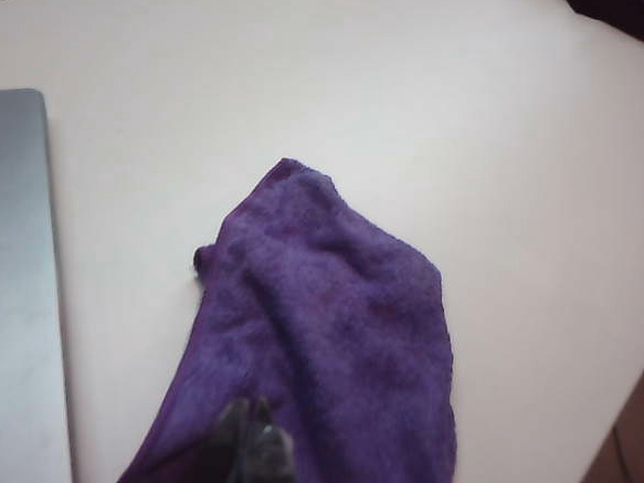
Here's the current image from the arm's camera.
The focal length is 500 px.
Q: How far the fingers are from the purple rag?
A) 23.1 centimeters
B) 15.4 centimeters
A: B)
Q: What is the fingertip distance to the silver-grey laptop?
A) 17.6 centimeters
B) 9.1 centimeters
A: A)
